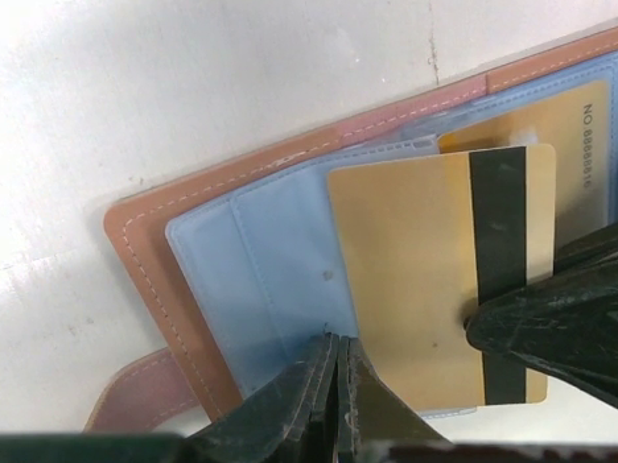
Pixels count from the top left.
How big is the gap between the gripper tips and the card at pixel (x=448, y=231), in cm? Round it. Reply in plain English.
Answer:
About 5 cm from the card at pixel (x=448, y=231).
